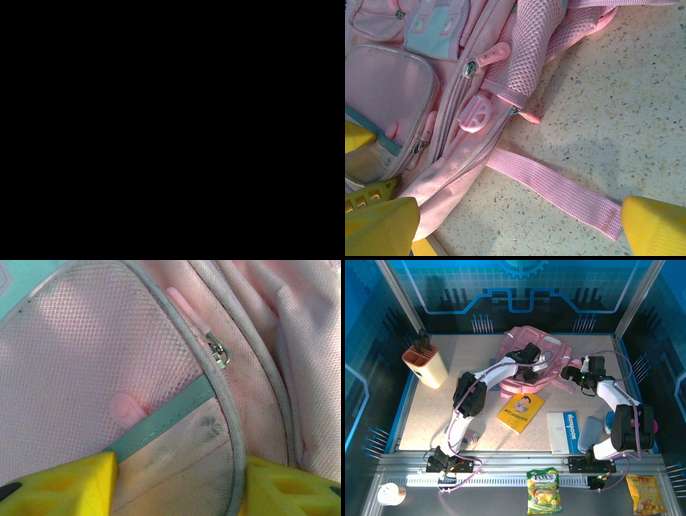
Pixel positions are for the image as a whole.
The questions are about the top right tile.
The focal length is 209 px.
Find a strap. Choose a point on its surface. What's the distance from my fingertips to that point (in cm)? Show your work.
Where the fingertips would meet: pixel (519, 207), depth ≈ 9.3 cm
Strap: pixel (553, 189), depth ≈ 18.2 cm
Forward = object depth - fingertip depth = 18.2 - 9.3 = 8.9 cm
Right of the fingertips ≈ 3.1 cm
Down from the fingertips ≈ 1.7 cm
Straight-line distance = sqrt(forward^2 + right^2 + down^2) = sqrt(8.9^2 + 3.1^2 + 1.7^2) = 9.6 cm
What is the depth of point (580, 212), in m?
0.17
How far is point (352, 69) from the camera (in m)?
0.29
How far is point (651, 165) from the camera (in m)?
0.15
